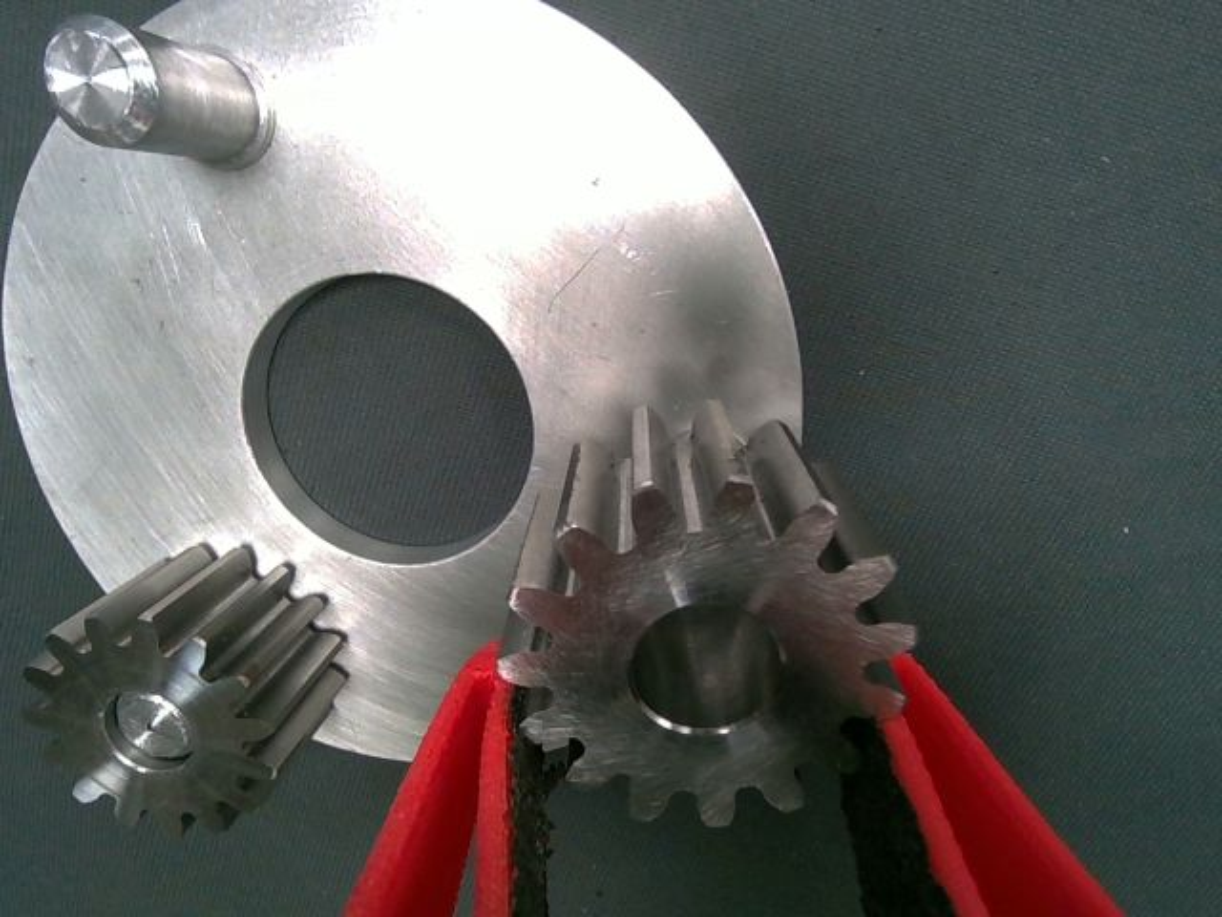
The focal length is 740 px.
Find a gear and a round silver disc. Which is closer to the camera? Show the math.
Gear: at (707, 660), depth ≈ 7.5 cm
Round silver disc: at (472, 148), depth ≈ 11.0 cm
Comparison: 7.5 < 11.0
Closer to the camera: gear
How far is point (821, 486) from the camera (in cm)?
7.0
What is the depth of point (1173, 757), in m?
0.139
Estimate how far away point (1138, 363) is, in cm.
11.8
